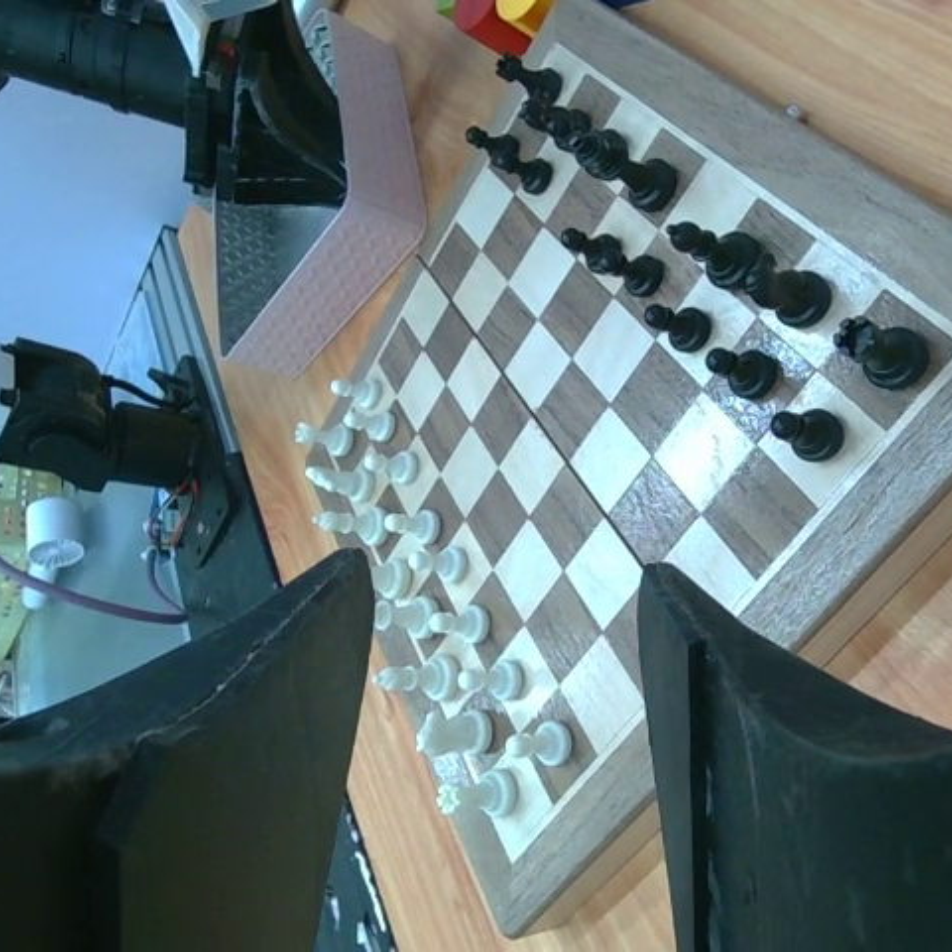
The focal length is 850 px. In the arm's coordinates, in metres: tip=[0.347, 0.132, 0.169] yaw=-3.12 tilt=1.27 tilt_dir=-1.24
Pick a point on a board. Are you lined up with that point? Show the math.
Board: pixel (609, 467)
Spot straight below the gripper: (877, 625)
Error right in the picture ~ -0.087 m
Error up in the picture ~ 0.063 m
Picture right, in the arm's axes = (cos(yaw), sin(yaw)) = (cos(-3.12), sin(-3.12)) = (-1.000, -0.022)
Picture up, in the arm's axes = (-sin(yaw), cos(yaw)) = (0.022, -1.000)
Move = error right * picture right + error up * picture up = -0.087 * (-1.000, -0.022) + 0.063 * (0.022, -1.000) = (0.088, -0.061) m
New position = tip + move = (0.347, 0.132) + (0.088, -0.061) = (0.435, 0.071) m
Distance to move = sqrt(0.088**2 + (-0.061)**2) = 0.107 m
Lined up (within 0.02 m)? 0.107 >= 0.02, so no
